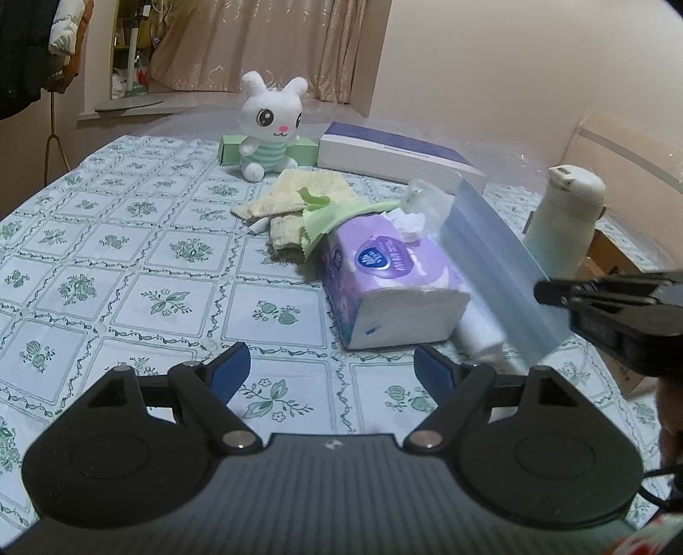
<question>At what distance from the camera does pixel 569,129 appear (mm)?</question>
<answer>approx. 1337 mm</answer>
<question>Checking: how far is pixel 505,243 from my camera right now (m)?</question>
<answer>approx. 0.242 m</answer>
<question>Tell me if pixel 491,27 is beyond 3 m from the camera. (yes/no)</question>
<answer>no</answer>
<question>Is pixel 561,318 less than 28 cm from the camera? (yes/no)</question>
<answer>yes</answer>
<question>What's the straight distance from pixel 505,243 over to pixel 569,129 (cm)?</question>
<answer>approx. 181.9 cm</answer>
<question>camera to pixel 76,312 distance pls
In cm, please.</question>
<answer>approx. 21.1 cm</answer>
